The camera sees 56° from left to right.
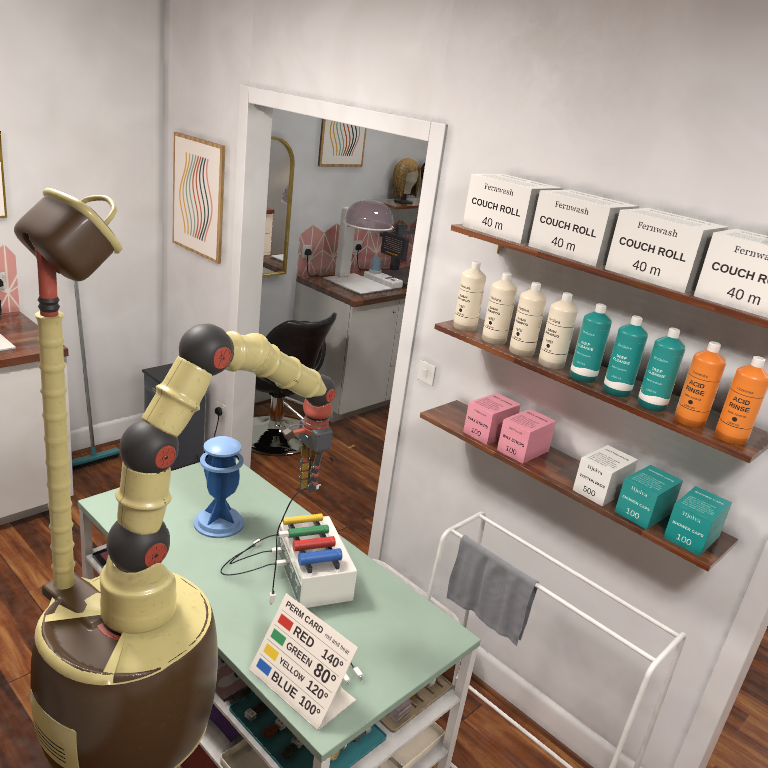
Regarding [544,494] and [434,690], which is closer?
[434,690]

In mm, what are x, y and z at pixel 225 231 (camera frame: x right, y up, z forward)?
(-813, 783, 3701)

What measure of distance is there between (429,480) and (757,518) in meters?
1.287

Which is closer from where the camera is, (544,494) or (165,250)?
(544,494)

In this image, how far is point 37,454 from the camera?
11.436ft

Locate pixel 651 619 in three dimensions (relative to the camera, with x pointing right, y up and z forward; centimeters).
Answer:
(76.7, -67.5, 206.8)

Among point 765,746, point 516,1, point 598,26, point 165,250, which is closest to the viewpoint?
point 598,26

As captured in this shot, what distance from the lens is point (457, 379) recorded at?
2.806 m

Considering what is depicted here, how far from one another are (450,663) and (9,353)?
2.412 meters

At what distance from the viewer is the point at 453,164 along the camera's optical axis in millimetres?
2613

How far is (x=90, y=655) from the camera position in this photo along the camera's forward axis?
1.480m

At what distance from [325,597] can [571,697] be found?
3.899 feet

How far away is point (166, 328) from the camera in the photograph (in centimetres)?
433.5

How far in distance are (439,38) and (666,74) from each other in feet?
2.826

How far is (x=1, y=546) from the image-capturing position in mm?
3421

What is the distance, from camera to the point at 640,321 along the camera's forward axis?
206.3cm

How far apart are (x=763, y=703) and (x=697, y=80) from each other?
2.620 m

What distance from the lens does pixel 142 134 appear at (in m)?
3.848

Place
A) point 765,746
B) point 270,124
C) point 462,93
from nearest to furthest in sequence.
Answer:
point 462,93, point 765,746, point 270,124

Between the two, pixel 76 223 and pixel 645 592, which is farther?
pixel 645 592

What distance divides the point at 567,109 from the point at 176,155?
233.3 cm

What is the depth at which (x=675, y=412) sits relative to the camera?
2028 millimetres

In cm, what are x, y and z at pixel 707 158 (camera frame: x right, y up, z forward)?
(89.9, 62.6, 200.3)
